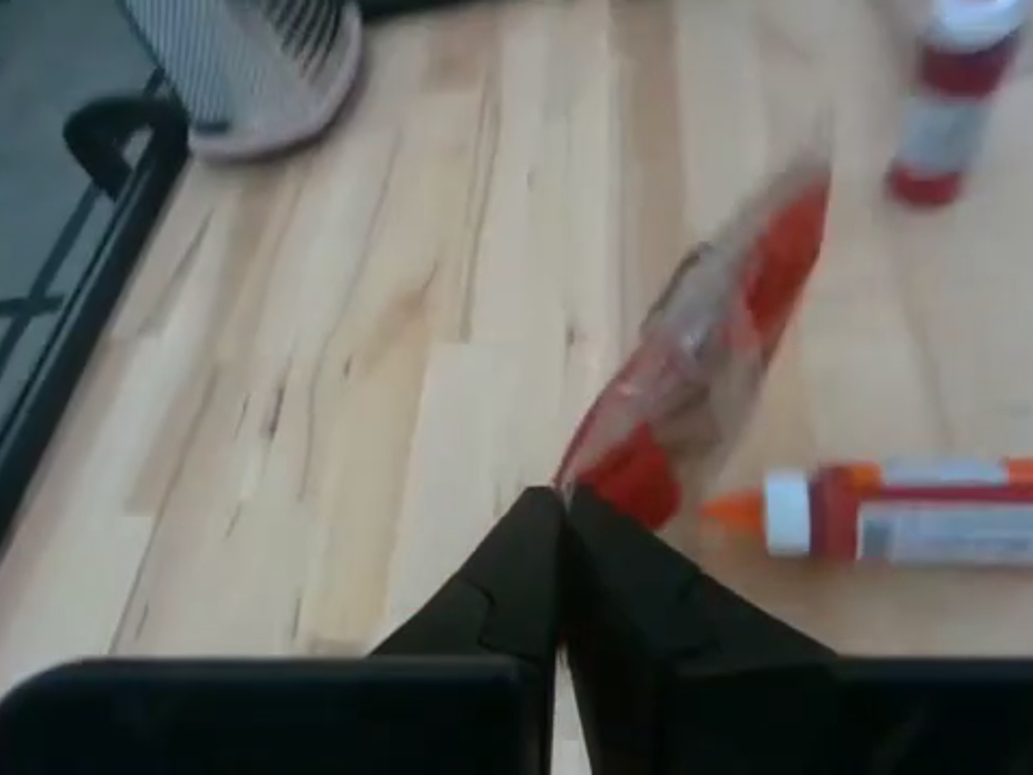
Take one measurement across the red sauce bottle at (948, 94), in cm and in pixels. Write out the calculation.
Actual span ≈ 3.0 cm
Opposite edges: (918, 83), (988, 110)
Span in pixels = √((988 − 918)² + (110 − 83)²) = 75 px
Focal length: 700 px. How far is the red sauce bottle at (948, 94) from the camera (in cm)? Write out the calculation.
Distance from the camera = focal length × actual span / span in pixels = 700 × 3.0 / 75 = 28.0 cm
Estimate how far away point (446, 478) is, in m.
0.314
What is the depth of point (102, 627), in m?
0.322
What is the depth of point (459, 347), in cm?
35.3
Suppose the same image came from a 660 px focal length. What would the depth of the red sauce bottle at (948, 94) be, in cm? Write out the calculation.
Distance from the camera = focal length × actual span / span in pixels = 660 × 3.0 / 75 = 26.4 cm
